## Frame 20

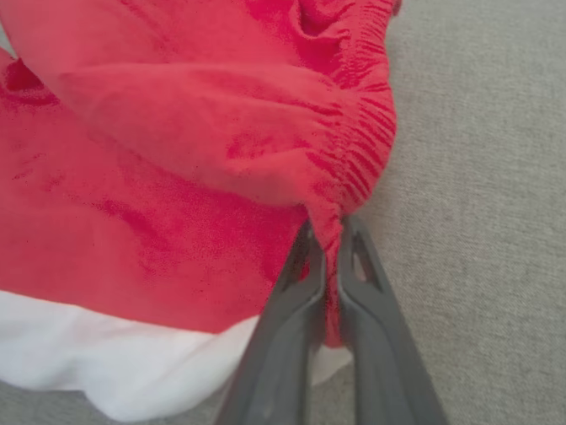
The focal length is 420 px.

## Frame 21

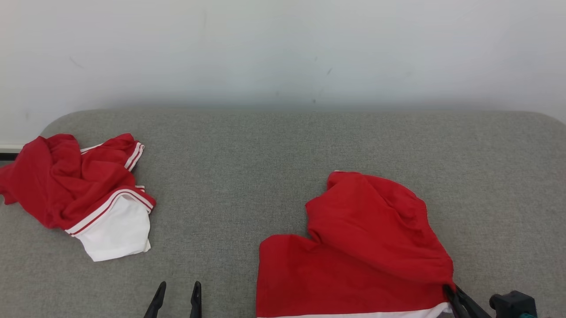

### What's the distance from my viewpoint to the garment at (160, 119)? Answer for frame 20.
0.150 metres

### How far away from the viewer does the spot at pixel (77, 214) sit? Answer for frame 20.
0.192 metres

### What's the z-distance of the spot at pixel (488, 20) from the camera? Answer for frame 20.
0.241 metres

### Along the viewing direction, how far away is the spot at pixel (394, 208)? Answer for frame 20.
0.170 metres

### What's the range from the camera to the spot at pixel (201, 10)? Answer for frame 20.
0.215 metres

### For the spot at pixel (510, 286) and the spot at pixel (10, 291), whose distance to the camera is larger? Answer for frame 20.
the spot at pixel (10, 291)

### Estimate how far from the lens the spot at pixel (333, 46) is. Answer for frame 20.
0.192 metres

